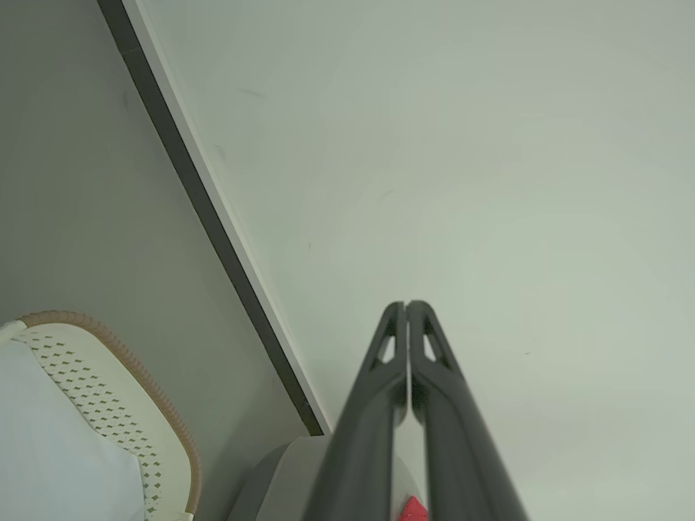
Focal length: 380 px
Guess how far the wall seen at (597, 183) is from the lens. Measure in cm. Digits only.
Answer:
57.5
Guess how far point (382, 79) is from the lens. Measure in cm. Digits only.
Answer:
59.0
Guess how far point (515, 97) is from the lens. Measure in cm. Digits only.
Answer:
55.5
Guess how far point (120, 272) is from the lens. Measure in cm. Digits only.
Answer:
59.8
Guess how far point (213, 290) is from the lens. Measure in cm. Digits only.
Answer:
77.6
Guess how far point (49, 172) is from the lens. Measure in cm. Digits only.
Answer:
52.8
